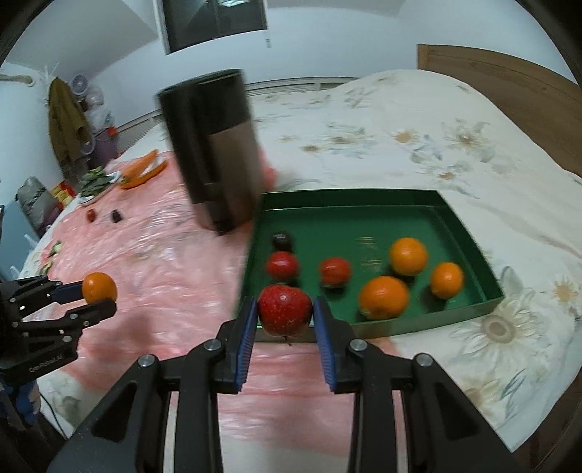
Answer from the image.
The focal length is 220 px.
Q1. How far off is point column 310, row 176 from whoever took this picture?
A1. about 411 mm

Q2. What depth does the camera see point column 218, row 173 at?
A2. about 286 mm

Q3. Estimate the camera's range to point column 146, row 280.
A3. about 262 mm

